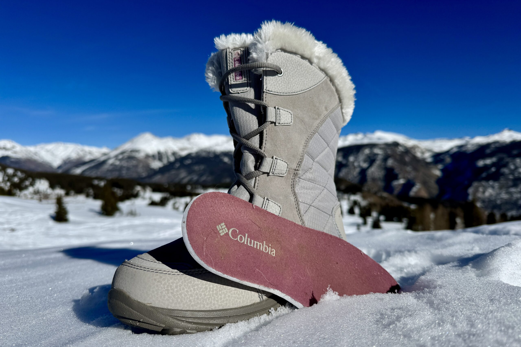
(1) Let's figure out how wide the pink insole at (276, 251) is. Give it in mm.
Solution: I'd estimate 75 mm.
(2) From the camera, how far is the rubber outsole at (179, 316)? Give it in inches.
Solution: Maybe 13 in.
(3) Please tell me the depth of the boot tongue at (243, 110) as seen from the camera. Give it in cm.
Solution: Roughly 42 cm from the viewpoint.
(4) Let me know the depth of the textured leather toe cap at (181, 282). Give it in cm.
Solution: I'd say 33 cm.
